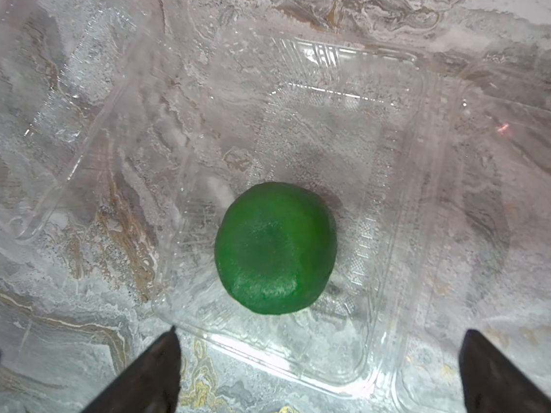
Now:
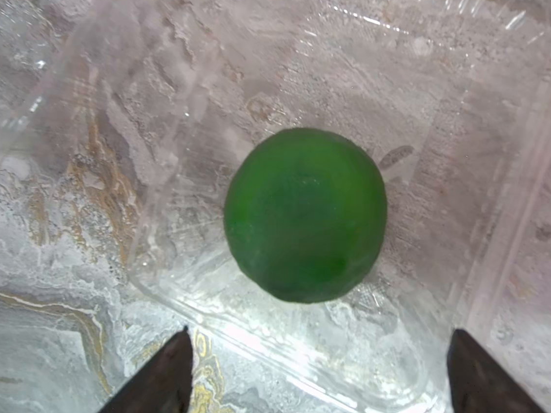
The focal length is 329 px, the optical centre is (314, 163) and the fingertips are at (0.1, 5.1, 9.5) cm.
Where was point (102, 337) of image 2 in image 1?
[124, 348]
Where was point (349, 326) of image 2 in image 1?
[310, 326]
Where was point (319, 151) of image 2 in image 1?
[277, 201]
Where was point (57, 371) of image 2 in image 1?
[92, 377]
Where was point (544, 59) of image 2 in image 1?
[444, 103]
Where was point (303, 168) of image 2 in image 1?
[266, 215]
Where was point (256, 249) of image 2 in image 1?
[236, 276]
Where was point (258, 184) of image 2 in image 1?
[236, 229]
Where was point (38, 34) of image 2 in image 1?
[71, 117]
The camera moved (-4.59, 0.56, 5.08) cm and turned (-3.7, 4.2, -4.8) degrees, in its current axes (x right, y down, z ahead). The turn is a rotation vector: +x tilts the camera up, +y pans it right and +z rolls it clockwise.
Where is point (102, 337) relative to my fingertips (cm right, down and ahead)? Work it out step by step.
In image 1: (124, 348)
Lens distortion: small, but non-square pixels can throw off triangulation
Depth ≈ 19.3 cm
Right of the camera ≈ -12.5 cm
Down from the camera ≈ 9.6 cm
From the fingertips = (right, down, depth) − fingertips = (-12.5, 9.6, 19.3) − (0.1, 5.1, 9.5) = (-12.6, 4.5, 9.8) cm
Would closing now pinch that exact spot? no
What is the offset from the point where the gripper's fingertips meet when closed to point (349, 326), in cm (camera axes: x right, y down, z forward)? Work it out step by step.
In image 1: (310, 326)
Lens distortion: small
Without the rotation = (310, 326) rotated by (3.7, -4.2, 4.8) degrees = (274, 299)
Shift in x = 274 − 349 = -75 px
Pixels from centre = 274 − 314 = -40 px
Depth = (focal length × move right − pixels from centre × move ahead) / shift = (329 × (-4.59) − (-40) × 5.08) / (-75) = (-1510.11 − (-203.2)) / (-75) = -1306.91 / (-75) = 17.4 cm
Right of the camera ≈ 1.9 cm
Down from the camera ≈ 8.1 cm
From the fingertips = (right, down, depth) − fingertips = (1.9, 8.1, 17.4) − (0.1, 5.1, 9.5) = (1.8, 3.0, 7.9) cm
Would closing now pinch that exact spot? no
